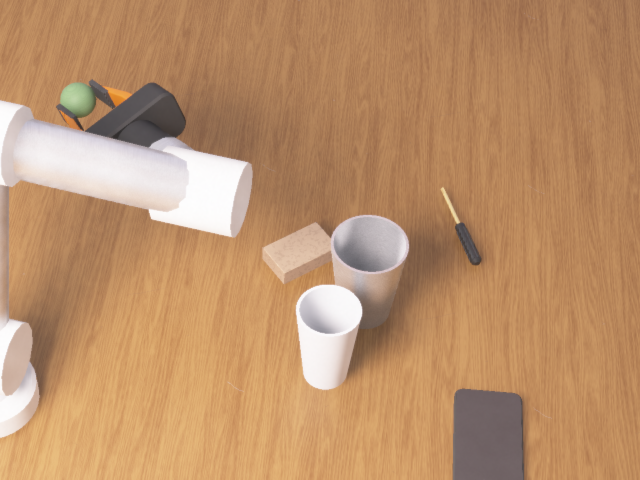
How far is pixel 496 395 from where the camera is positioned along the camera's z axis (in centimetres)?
150.7

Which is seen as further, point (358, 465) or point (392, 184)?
point (392, 184)

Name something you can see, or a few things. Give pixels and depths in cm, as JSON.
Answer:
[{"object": "cup", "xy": [327, 318], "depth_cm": 150.2}]

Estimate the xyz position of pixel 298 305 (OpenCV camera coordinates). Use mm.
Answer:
(-23, 69, 1451)

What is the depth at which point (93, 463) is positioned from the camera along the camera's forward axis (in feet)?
4.73

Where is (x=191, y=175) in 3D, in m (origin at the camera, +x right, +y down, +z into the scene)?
(-0.126, -0.063, 1.354)

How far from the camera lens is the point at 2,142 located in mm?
1251

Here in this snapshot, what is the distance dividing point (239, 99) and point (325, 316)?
42.7cm

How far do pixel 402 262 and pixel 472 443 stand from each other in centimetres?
20.6

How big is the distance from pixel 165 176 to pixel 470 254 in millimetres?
446

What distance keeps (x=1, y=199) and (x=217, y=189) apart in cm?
20.5

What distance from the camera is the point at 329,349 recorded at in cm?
144.6

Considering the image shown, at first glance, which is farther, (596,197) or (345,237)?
(596,197)

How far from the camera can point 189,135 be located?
1.77 m

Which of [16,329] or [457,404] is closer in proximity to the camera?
[16,329]

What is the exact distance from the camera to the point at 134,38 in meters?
1.89

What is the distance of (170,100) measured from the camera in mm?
1473

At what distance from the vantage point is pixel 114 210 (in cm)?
167.7
